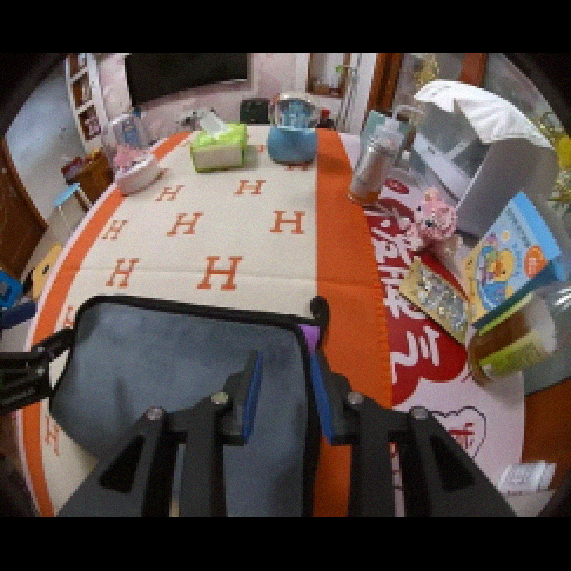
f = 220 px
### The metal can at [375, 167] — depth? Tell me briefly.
About 25.4 centimetres.

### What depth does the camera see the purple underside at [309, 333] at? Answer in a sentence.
It's roughly 19.6 centimetres from the lens.

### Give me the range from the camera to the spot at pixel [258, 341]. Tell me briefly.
About 18.9 centimetres.

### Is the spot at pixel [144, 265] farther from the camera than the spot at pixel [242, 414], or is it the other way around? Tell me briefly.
The spot at pixel [144, 265].

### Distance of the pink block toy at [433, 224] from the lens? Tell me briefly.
Somewhere near 23.7 centimetres.

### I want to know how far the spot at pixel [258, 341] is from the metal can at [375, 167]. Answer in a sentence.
They're about 27.9 centimetres apart.

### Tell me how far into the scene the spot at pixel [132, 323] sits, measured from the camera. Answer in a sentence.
I'd estimate 19.2 centimetres.

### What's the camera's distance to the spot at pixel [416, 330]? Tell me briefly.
Looks like 21.6 centimetres.

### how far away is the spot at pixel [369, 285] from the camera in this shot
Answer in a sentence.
It's roughly 24.1 centimetres from the lens.

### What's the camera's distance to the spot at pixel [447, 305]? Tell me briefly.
Around 22.4 centimetres.

